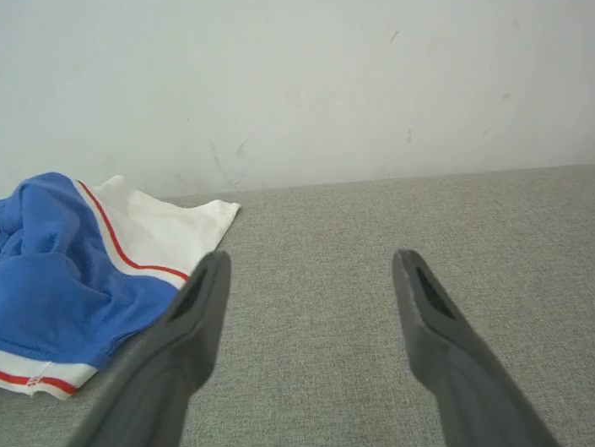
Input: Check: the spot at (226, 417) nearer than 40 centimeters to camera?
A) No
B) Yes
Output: B
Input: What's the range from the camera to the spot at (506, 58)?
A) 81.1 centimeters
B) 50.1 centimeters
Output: B
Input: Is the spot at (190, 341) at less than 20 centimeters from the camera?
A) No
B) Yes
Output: B
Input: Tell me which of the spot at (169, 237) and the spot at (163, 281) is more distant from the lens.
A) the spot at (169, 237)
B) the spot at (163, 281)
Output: A
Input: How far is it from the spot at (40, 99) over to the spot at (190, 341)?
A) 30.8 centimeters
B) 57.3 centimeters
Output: B
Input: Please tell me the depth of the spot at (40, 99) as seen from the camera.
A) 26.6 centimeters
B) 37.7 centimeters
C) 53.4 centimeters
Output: C
